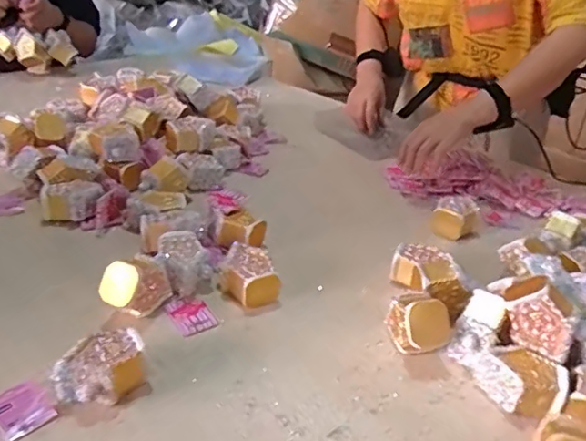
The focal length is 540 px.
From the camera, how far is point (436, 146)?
96.9cm

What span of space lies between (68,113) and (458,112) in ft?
2.689

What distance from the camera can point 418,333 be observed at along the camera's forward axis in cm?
60.2

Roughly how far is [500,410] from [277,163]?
69.6 centimetres

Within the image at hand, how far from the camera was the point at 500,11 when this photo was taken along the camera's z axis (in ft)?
3.642

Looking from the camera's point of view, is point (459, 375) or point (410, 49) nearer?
point (459, 375)

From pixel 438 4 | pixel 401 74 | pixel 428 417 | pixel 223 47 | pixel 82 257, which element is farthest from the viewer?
pixel 223 47

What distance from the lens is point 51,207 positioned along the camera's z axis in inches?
32.95

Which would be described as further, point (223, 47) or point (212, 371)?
point (223, 47)

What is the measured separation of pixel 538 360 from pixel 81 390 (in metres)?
0.478

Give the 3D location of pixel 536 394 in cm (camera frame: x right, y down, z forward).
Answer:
(25.3, 18.1, 55.7)

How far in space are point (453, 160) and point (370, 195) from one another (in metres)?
0.195

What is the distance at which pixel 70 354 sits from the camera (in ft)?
1.778

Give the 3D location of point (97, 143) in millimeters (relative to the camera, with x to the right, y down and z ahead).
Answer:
(-349, -137, 957)

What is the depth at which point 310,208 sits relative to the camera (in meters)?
1.008

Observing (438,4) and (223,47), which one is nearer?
(438,4)

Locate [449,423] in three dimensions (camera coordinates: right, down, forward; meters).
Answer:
(0.162, 0.210, 0.555)

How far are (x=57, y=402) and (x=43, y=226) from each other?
14.93 inches

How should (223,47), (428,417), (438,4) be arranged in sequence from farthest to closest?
(223,47), (438,4), (428,417)

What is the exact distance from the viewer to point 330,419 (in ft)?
1.802

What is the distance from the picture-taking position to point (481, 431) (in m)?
0.550

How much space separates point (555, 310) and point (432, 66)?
82.8 centimetres

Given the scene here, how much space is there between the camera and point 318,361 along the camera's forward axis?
0.617 m
